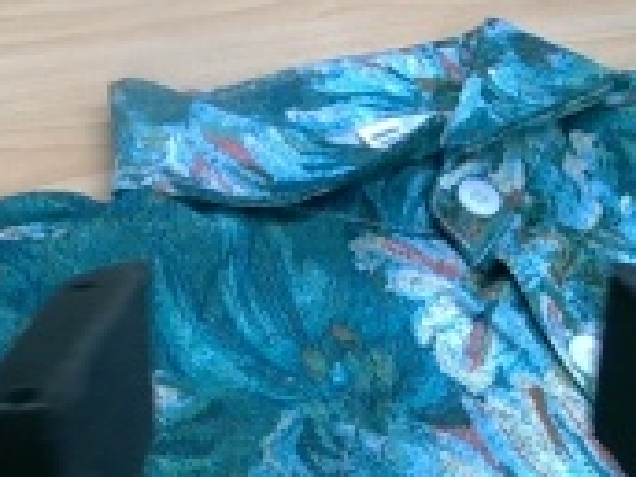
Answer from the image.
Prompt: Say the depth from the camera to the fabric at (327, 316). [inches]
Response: Approx. 7.5 inches.

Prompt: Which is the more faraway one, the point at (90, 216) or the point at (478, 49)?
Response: The point at (478, 49).

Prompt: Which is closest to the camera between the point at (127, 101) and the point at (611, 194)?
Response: The point at (127, 101).

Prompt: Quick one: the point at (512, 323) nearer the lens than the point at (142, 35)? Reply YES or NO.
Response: YES.

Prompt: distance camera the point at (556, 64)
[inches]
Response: Approx. 10.5 inches.

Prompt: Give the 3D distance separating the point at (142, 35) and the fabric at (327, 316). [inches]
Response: Approx. 4.8 inches.

